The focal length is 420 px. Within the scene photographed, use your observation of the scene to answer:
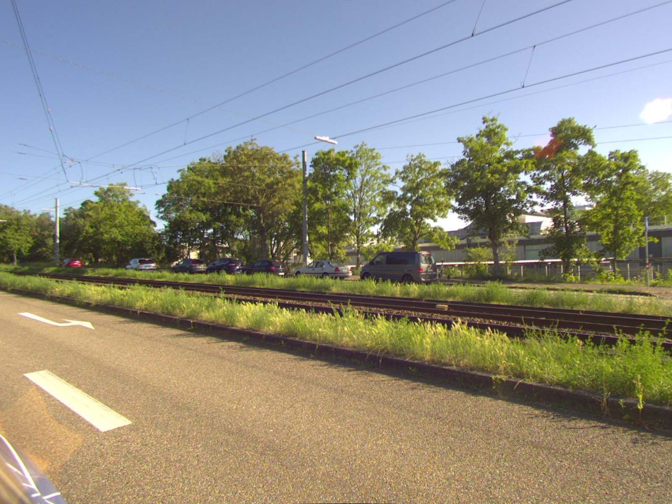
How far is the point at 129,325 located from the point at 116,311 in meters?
2.26

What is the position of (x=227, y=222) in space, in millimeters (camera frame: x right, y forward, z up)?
(-13044, 50934, 3485)

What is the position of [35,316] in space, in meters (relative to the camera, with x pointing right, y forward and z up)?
(-7.96, 11.43, -1.66)

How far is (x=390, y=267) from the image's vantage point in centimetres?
2403

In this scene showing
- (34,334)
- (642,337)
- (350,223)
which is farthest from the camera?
(350,223)

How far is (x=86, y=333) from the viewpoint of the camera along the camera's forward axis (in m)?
8.63

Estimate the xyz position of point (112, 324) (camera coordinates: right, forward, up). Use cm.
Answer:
(-519, 994, -162)

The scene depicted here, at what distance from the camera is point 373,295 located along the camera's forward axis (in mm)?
15478

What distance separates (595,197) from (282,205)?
3304 cm

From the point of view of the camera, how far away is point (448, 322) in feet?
29.6

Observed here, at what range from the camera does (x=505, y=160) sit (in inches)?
1078

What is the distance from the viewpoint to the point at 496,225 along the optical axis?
85.5 ft

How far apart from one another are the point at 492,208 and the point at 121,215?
59039mm

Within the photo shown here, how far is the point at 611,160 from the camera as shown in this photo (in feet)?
78.8

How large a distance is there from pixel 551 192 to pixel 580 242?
12.5ft

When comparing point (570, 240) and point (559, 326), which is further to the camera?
point (570, 240)

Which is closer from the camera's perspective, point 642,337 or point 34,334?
point 642,337

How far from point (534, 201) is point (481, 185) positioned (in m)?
4.27

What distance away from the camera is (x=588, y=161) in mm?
25728

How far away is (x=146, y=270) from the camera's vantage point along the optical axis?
3696 cm

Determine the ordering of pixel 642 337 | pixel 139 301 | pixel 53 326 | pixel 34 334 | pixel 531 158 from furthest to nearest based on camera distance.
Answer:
1. pixel 531 158
2. pixel 139 301
3. pixel 53 326
4. pixel 34 334
5. pixel 642 337

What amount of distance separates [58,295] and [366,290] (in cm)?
1134
